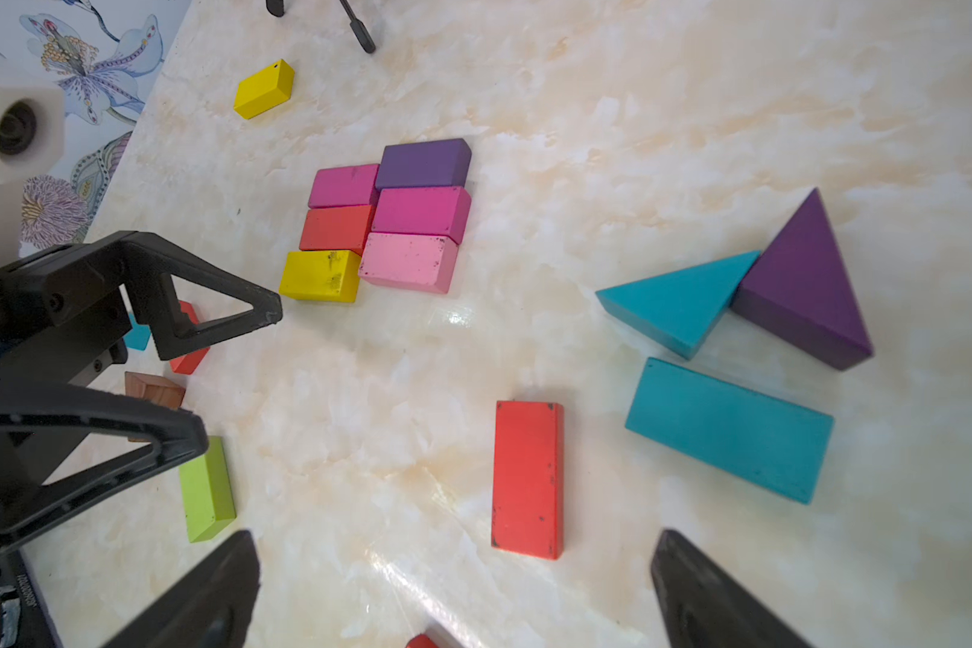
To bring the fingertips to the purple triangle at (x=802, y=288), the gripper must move 11.8 centimetres to the right, 3.8 centimetres up and 6.8 centimetres forward.
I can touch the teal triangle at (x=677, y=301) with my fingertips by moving 8.4 centimetres to the right, 2.7 centimetres up and 8.1 centimetres forward.
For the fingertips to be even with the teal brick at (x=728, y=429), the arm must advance 5.7 centimetres.
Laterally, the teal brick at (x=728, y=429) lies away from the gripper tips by 10.1 centimetres to the right.
